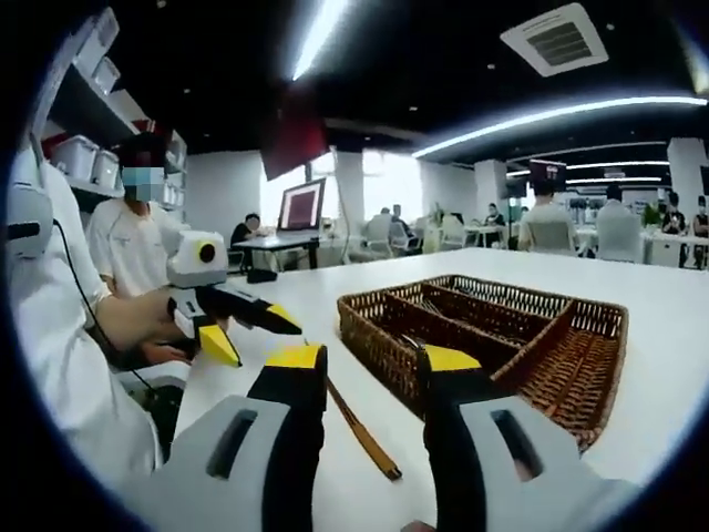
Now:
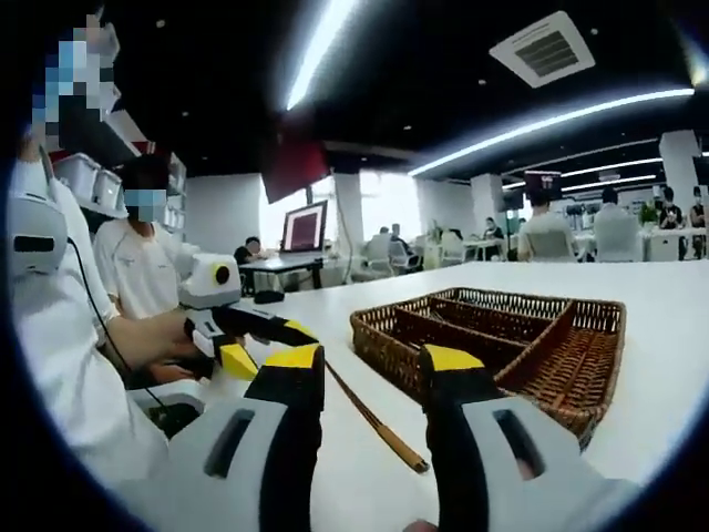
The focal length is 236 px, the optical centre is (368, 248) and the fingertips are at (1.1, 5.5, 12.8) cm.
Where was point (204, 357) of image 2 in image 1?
[185, 338]
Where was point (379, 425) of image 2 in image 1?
[355, 423]
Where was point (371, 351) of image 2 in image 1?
[357, 338]
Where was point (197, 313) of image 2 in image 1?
[181, 292]
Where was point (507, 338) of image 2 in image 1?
[502, 335]
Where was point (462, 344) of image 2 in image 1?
[453, 338]
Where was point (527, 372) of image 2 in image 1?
[519, 377]
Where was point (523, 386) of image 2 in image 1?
[515, 390]
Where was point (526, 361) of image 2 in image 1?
[520, 364]
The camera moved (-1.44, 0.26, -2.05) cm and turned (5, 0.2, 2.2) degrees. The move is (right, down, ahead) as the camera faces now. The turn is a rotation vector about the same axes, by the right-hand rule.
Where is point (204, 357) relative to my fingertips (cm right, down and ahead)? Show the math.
Match in image 1: (185, 338)
Lens distortion: too large to triangulate
Depth ≈ 22.7 cm
Right of the camera ≈ -21.3 cm
Down from the camera ≈ 14.3 cm
From the fingertips = (right, down, depth) − fingertips = (-21.3, 14.3, 22.7) − (1.1, 5.5, 12.8) = (-22.4, 8.8, 9.9) cm
Between the fingers? no
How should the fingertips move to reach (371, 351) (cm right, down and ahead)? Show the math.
Match in image 1: (357, 338)
Lens distortion: too large to triangulate
Depth ≈ 28.3 cm
Right of the camera ≈ 0.5 cm
Down from the camera ≈ 13.4 cm
From the fingertips = (right, down, depth) − fingertips = (0.5, 13.4, 28.3) − (1.1, 5.5, 12.8) = (-0.6, 7.9, 15.5) cm
Between the fingers? no
